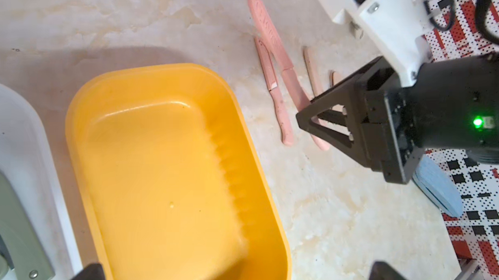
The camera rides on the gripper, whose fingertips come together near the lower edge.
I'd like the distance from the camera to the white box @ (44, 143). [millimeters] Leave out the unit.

197

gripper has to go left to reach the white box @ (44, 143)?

Yes

